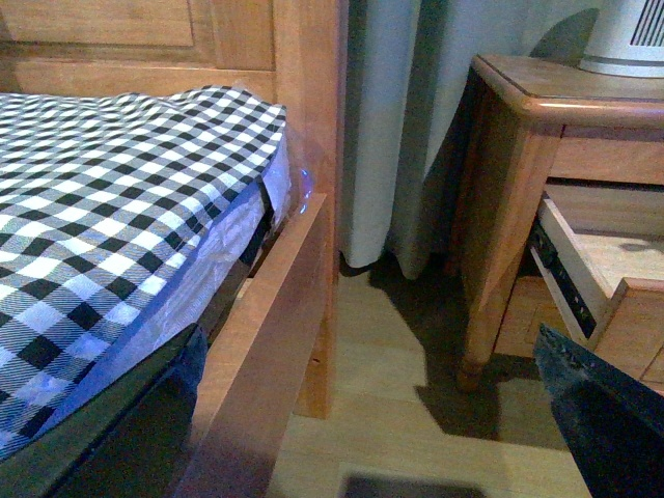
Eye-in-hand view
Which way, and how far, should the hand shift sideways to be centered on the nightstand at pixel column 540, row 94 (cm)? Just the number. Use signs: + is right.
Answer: 21.4
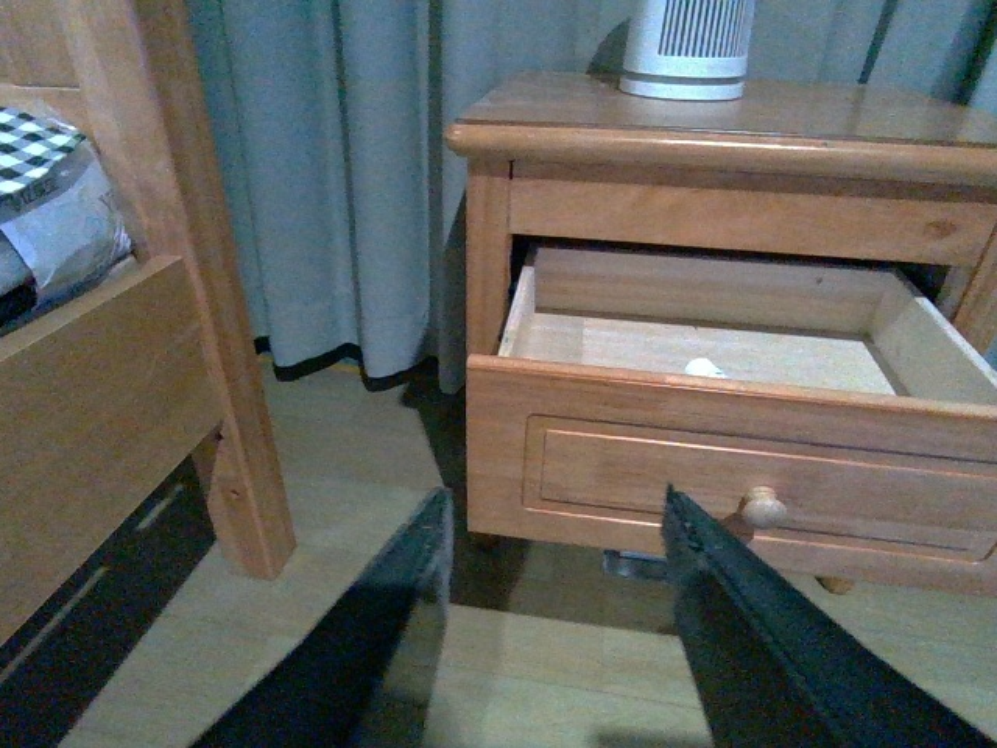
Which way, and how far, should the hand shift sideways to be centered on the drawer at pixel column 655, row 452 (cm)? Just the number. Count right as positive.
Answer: 8.7
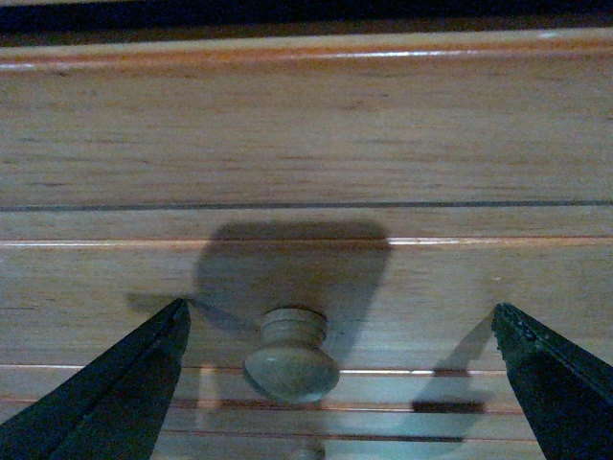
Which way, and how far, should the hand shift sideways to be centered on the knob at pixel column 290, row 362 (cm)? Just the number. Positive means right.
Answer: -1.3
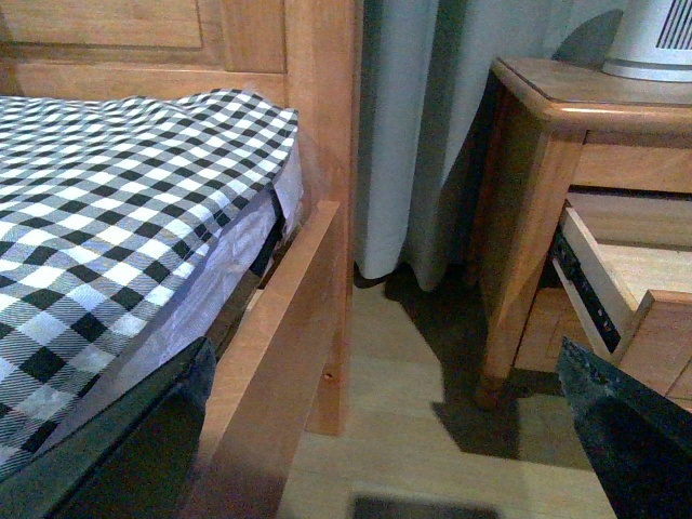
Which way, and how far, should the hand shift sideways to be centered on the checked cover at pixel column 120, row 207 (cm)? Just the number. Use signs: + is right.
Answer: -12.5
